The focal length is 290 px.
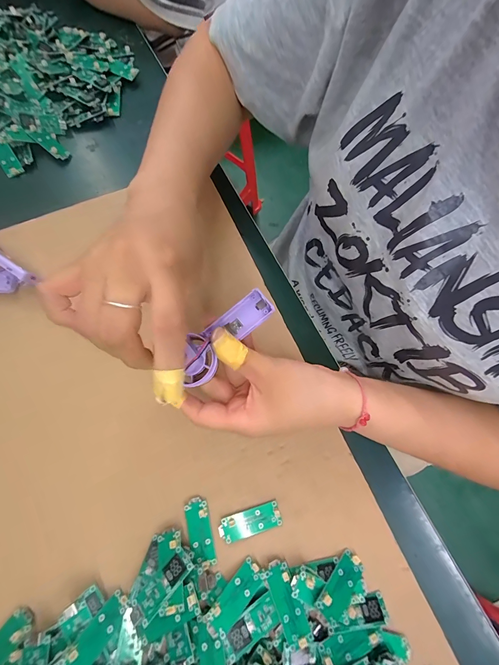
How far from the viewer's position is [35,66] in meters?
0.363

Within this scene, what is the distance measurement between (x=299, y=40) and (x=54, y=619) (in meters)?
0.483

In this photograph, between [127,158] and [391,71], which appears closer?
[391,71]

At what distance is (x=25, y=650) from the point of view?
0.210 m

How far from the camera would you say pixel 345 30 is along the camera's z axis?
194 millimetres

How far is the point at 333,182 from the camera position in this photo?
24.7 cm

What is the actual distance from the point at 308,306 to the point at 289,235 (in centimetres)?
11.8

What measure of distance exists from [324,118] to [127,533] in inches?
15.52

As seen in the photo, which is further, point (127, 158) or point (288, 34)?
point (127, 158)

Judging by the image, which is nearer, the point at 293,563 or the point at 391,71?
the point at 391,71

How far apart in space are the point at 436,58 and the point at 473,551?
1.200 meters

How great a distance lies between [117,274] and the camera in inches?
6.19

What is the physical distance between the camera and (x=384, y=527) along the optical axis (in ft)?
0.818

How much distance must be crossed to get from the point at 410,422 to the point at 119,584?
26.1 centimetres

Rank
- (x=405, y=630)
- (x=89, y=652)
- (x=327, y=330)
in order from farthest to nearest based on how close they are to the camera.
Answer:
(x=327, y=330)
(x=405, y=630)
(x=89, y=652)

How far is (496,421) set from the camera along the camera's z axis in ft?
0.783

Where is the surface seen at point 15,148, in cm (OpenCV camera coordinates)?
(-27.5, -21.6, 34.5)

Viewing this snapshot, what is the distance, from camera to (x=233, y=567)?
0.775ft

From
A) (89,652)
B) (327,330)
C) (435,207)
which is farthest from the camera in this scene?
(327,330)

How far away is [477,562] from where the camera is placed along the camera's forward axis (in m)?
0.846

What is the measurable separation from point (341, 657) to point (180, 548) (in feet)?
0.450

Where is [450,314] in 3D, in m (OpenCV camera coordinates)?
(0.133, -0.012, 0.195)

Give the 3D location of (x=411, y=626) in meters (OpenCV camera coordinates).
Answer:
(0.126, 0.229, 0.229)
